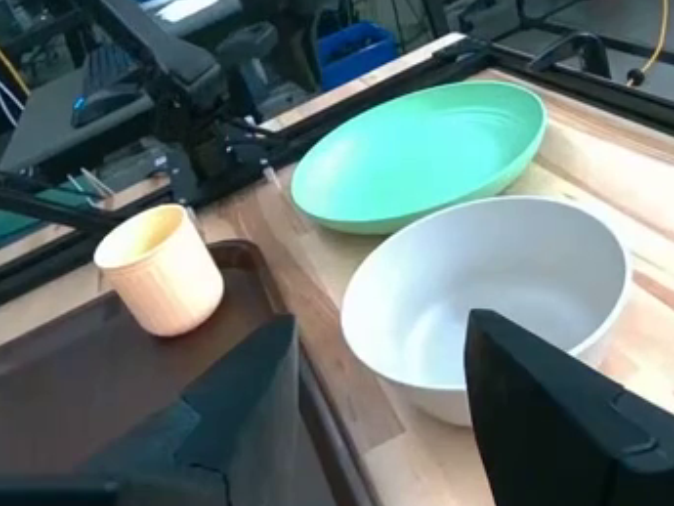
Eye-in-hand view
Operator: Someone sees this photo reflected in a mirror. Which half, left or right, should they look at to find the part of the plain white bowl @ <516, 256>?
Robot: left
Operator: If the plain white bowl @ <516, 256> swapped spots with whatever lies at the centre of the frame, would the centre item head right or left?
Robot: right
